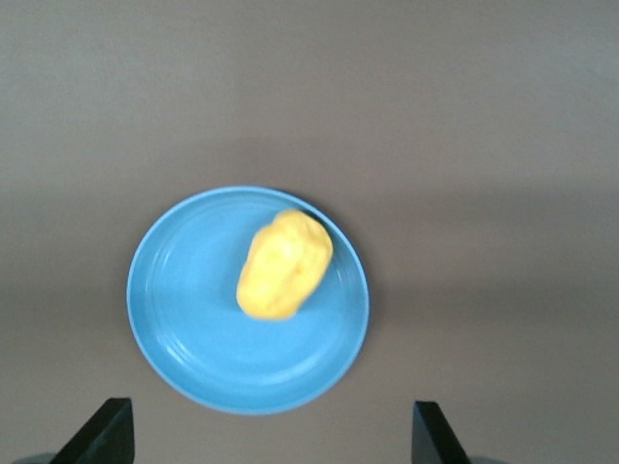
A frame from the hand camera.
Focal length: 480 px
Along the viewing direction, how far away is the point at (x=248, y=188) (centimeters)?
About 36.7 centimetres.
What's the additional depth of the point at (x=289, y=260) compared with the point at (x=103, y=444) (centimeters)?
About 22.3 centimetres.
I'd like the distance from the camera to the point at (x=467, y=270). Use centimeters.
About 40.0 centimetres.
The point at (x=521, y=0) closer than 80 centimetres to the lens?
Yes.
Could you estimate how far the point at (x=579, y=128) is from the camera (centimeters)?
About 37.1 centimetres.
